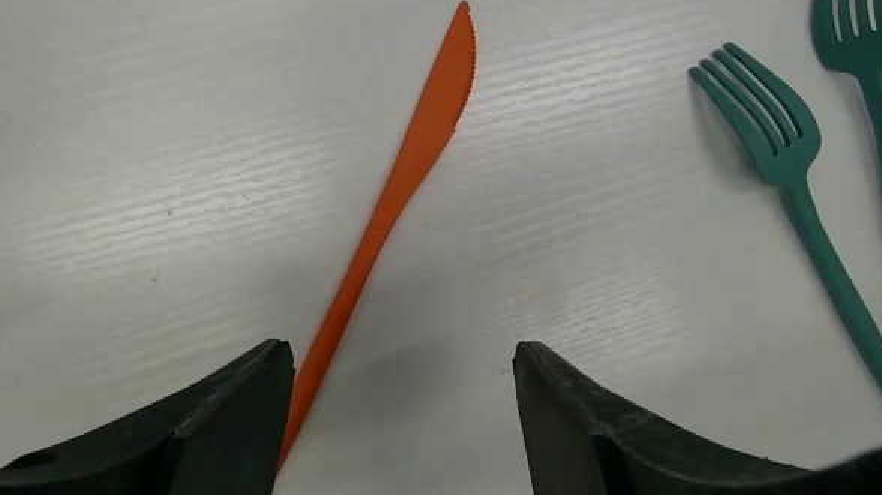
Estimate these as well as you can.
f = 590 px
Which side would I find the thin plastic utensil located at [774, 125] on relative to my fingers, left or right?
right
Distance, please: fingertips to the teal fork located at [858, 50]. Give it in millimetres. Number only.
174
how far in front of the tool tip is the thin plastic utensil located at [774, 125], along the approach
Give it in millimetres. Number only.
72
